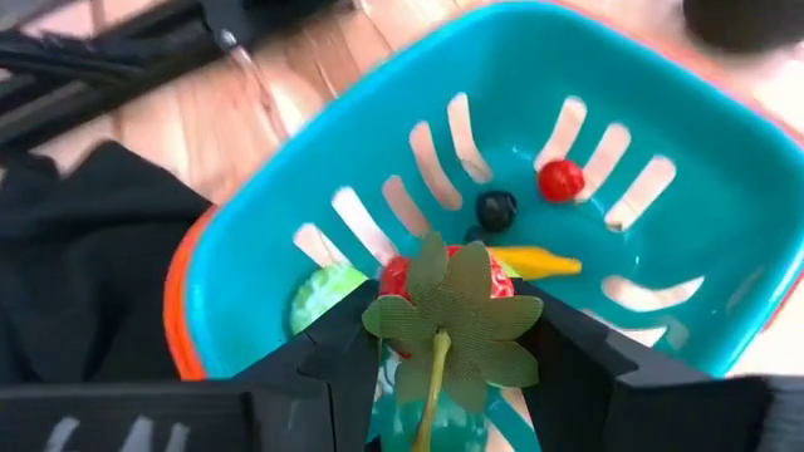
Tell me whether the red ball has to head closer to the camera or farther from the camera to reach the red strawberry-like toy. closer
Look at the green leafy cap at pixel (459,308). Is the red ball closer to the camera than that, or farther? farther
Which way must the red ball move to reach the red strawberry-like toy, left or right? left
Down or up in the picture: which way must the green leafy cap at pixel (459,308) go to end up at the red ball? up
Is the red ball narrower than 0.6 inches or not? No
For the red ball to reach the red strawberry-like toy, which vertical direction in the image does it need to move? down
